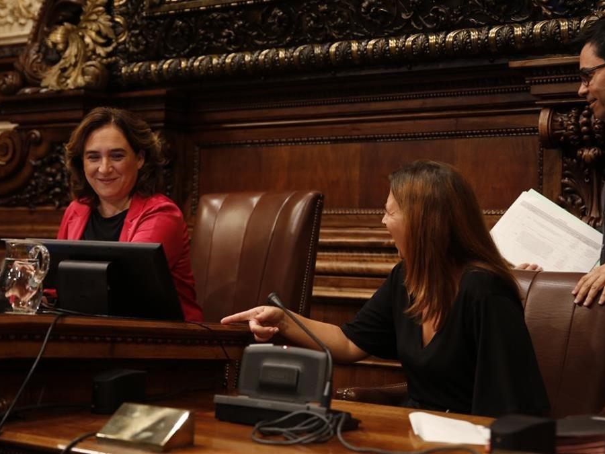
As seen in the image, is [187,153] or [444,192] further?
[187,153]

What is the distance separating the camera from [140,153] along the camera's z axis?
9.97ft

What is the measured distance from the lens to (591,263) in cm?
275

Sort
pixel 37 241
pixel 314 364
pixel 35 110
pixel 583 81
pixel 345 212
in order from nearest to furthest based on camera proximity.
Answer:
pixel 314 364
pixel 37 241
pixel 583 81
pixel 345 212
pixel 35 110

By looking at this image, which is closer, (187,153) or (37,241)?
(37,241)

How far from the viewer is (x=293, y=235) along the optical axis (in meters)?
2.83

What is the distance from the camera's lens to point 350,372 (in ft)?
11.2

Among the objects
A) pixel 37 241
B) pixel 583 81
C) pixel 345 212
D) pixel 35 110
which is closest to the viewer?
pixel 37 241

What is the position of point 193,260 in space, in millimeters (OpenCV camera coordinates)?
(-336, 104, 3033)

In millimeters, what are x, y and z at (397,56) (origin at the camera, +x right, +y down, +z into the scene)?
(332, -593, 3402)

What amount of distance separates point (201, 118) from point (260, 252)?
1.31 metres

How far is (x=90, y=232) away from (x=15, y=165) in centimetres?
153

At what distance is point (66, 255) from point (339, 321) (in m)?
1.42

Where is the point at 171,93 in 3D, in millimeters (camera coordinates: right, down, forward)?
(-530, -540, 3957)

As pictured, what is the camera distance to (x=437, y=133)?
3.47m

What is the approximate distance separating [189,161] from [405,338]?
2026 millimetres

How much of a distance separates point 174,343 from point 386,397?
2.08 feet

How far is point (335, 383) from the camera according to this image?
3496mm

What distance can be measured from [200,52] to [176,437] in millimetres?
2674

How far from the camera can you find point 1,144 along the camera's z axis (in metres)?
4.38

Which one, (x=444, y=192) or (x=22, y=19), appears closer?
(x=444, y=192)

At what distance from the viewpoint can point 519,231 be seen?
2.84 m

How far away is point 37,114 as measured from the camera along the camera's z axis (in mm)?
4297
